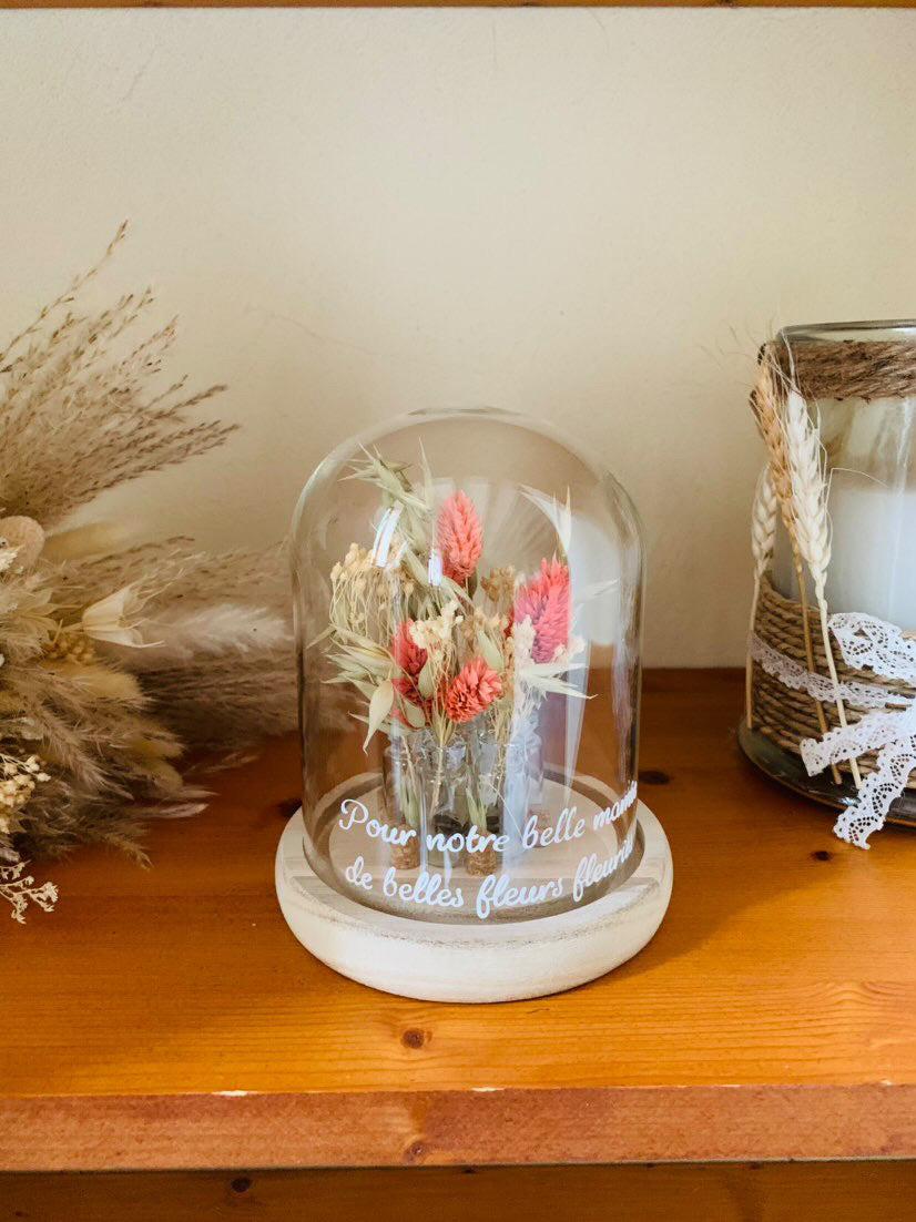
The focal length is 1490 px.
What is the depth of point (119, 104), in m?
0.576
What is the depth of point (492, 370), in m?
0.613
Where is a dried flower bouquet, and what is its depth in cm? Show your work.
Location: (449, 658)
Edge pixels: (401, 464), (490, 866)
Apparent size = √((490 - 401)² + (866 - 464)²) = 412 px
True size ≈ 12.3 cm
Depth = focal length · true size / apparent size = 1490 · 12.3 / 412 = 44.5 cm
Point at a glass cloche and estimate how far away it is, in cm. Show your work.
Location: (469, 673)
Edge pixels: (459, 415), (532, 991)
Apparent size = √((532 - 459)² + (991 - 415)²) = 581 px
True size ≈ 17.7 cm
Depth = focal length · true size / apparent size = 1490 · 17.7 / 581 = 45.4 cm
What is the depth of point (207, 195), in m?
0.586
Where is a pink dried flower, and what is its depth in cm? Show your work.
Location: (546, 610)
Edge pixels: (545, 661), (547, 561)
Apparent size = √((547 - 545)² + (661 - 561)²) = 100 px
True size ≈ 3.0 cm
Depth = focal length · true size / apparent size = 1490 · 3.0 / 100 = 44.7 cm
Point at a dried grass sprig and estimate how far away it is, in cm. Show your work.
Location: (782, 486)
Edge pixels: (763, 349), (836, 782)
Apparent size = √((836 - 763)² + (782 - 349)²) = 439 px
True size ≈ 14.3 cm
Depth = focal length · true size / apparent size = 1490 · 14.3 / 439 = 48.5 cm
